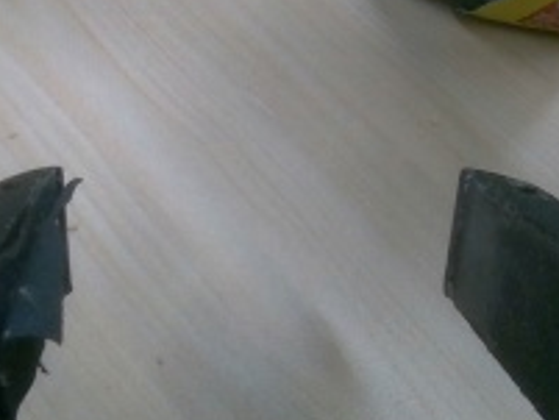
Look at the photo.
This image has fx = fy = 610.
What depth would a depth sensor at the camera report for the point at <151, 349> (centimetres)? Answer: 13.1
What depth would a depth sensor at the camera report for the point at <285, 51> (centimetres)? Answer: 16.9
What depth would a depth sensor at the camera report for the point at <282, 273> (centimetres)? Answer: 14.4
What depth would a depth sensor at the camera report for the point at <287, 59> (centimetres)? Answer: 16.8
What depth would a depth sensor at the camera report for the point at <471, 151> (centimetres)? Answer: 16.7
